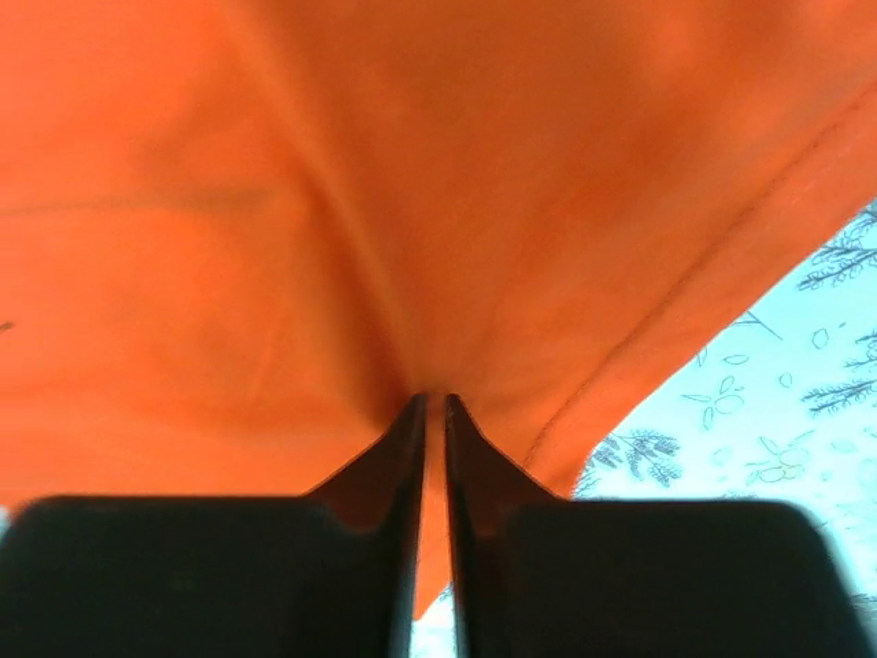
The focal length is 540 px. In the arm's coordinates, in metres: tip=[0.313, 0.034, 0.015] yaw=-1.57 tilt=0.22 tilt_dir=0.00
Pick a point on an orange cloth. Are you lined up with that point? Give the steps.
Orange cloth: at (288, 215)
Spot straight below the gripper: (434, 401)
Offset right in the picture: about -0.031 m
Offset up in the picture: about 0.055 m
Picture right, in the arm's axes = (cos(yaw), sin(yaw)) = (cos(-1.57), sin(-1.57)) = (0.001, -1.000)
Picture up, in the arm's axes = (-sin(yaw), cos(yaw)) = (1.000, 0.001)
Move = offset right * picture right + offset up * picture up = -0.031 * (0.001, -1.000) + 0.055 * (1.000, 0.001) = (0.055, 0.031) m
Goal = tip + move = (0.313, 0.034) + (0.055, 0.031) = (0.368, 0.065) m
Distance to move = sqrt(0.055^2 + 0.031^2) = 0.063 m
Lined up (within 0.02 m)? 0.063 >= 0.02, so no
